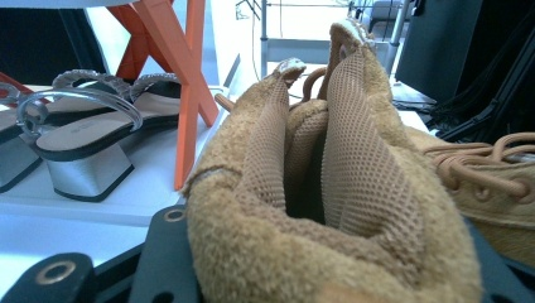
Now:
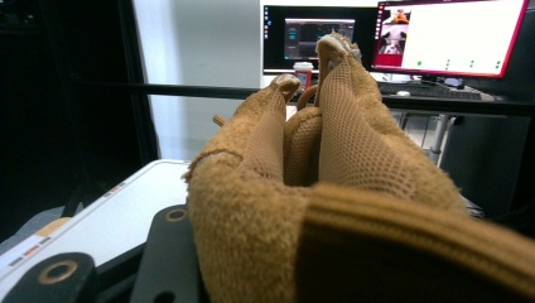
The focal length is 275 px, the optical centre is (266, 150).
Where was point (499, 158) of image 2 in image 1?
[452, 44]
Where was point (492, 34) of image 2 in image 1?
out of view
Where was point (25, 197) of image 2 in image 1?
out of view
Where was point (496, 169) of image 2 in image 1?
[449, 57]
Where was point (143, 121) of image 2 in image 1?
[74, 21]
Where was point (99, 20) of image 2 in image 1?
out of view
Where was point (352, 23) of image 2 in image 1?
out of view
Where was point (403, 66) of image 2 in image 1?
out of view
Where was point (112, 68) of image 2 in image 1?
out of view
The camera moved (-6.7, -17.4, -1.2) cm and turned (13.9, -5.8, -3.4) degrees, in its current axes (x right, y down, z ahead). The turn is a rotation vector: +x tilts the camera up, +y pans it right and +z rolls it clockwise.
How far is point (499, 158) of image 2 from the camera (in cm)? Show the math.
Match in image 1: (452, 44)
Lens distortion: small
With the camera's turn undone = (452, 44) rotated by (-13.9, 5.8, 3.4) degrees = (487, 122)
Shift in y = 122 − 158 = -36 px
Pixels from centre = 122 − 150 = -28 px
Depth = (focal length × move down − pixels from centre × move ahead) ÷ shift = (275 × (-17.4) − (-28) × (-1.2)) ÷ (-36) = (-4785 − 33.6) ÷ (-36) = -4818.6 ÷ (-36) = 133.9 cm
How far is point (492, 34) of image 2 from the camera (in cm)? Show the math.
Match in image 1: out of view, so can't triangulate
Estimated depth ≈ 123.3 cm
